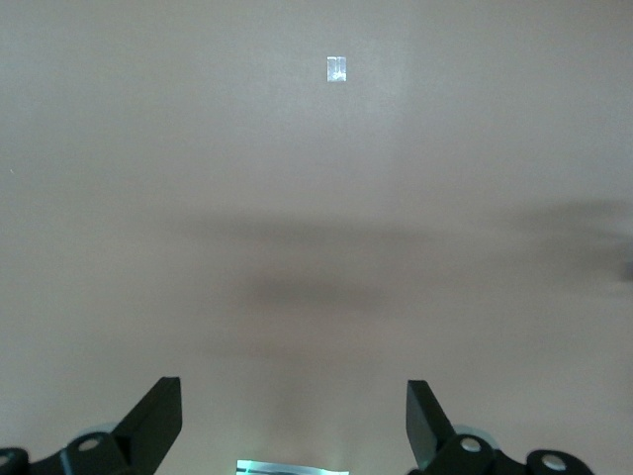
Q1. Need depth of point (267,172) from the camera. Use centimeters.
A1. Roughly 53.9cm.

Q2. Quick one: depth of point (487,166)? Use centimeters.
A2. 53.1cm from the camera.

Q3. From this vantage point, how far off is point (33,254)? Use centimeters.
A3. 57.7cm.

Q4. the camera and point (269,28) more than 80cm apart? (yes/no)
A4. No

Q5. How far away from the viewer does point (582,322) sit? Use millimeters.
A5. Looks like 591mm.

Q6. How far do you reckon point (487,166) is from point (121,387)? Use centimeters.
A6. About 67.4cm.

